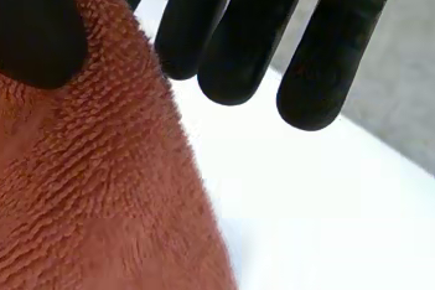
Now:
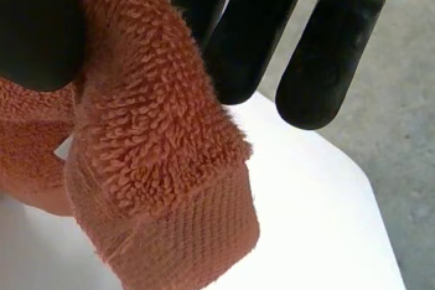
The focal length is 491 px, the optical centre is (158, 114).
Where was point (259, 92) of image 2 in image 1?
out of view
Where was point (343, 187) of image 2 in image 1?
out of view
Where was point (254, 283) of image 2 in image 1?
out of view
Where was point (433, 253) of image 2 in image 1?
out of view
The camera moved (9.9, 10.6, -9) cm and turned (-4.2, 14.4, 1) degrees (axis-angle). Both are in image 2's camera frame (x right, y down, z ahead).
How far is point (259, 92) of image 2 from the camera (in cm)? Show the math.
In image 1: out of view, so can't triangulate
Depth ≈ 67.5 cm
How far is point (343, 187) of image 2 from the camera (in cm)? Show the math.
In image 1: out of view, so can't triangulate
Depth ≈ 54.5 cm
